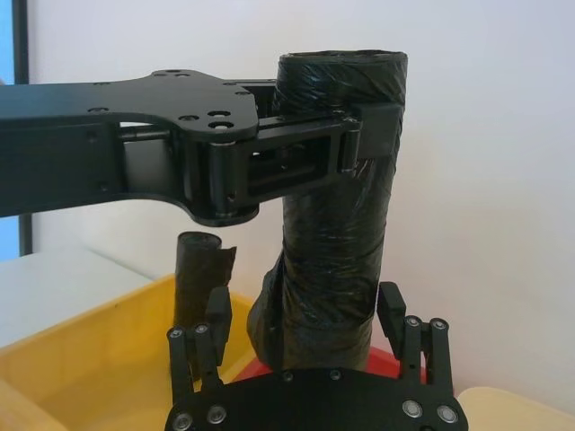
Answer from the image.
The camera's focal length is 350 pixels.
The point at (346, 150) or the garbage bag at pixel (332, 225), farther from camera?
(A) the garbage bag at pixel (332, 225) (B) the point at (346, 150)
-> (A)
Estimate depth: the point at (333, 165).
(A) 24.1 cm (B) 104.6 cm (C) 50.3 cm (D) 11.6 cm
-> (D)
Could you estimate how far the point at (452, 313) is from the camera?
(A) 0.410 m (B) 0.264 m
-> (A)
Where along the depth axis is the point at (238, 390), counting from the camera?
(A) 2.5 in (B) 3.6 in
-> (B)
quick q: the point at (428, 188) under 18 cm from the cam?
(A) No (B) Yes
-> (A)
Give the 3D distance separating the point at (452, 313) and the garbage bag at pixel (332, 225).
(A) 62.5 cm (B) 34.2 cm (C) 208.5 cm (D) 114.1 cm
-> (B)
